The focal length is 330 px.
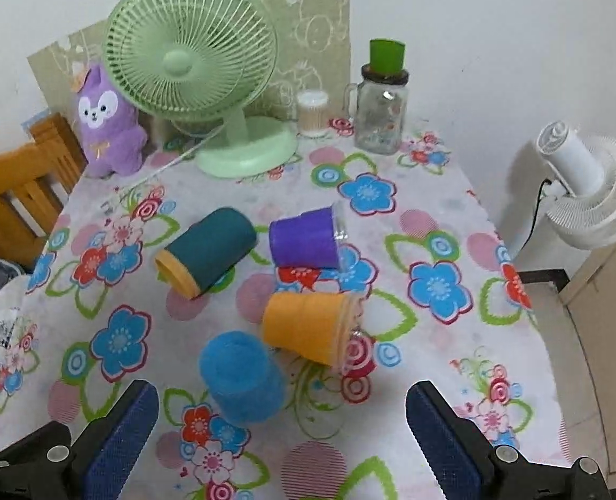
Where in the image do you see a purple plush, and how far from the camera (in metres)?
(105, 124), 0.458 metres

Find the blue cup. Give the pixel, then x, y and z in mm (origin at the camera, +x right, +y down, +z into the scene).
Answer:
[239,378], at (-50, 93, 223)

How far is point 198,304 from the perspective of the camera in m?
0.354

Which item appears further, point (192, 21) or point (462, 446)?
point (192, 21)

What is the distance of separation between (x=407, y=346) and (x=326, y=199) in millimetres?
231

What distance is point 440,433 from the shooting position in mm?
81

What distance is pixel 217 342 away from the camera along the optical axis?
23.9 cm

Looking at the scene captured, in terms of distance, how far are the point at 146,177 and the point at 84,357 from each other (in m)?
0.328

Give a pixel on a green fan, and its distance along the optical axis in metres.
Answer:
(191, 49), 0.298 metres

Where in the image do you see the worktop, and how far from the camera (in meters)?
[444, 228], 0.418 meters

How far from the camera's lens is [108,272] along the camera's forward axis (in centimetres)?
39.1

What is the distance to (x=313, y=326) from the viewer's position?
26.9cm

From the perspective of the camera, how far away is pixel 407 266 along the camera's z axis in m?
0.380

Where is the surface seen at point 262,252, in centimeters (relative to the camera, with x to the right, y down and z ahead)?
(-5.5, 0.2, 39.9)

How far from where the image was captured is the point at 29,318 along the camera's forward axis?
1.125ft

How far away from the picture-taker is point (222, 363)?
23.0cm

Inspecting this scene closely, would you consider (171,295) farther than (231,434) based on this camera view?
Yes

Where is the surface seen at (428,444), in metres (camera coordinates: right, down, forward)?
(0.041, 0.061, 0.087)

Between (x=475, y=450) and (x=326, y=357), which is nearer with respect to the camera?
(x=475, y=450)

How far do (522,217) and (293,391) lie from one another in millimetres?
926

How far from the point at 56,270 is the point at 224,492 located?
0.406 meters
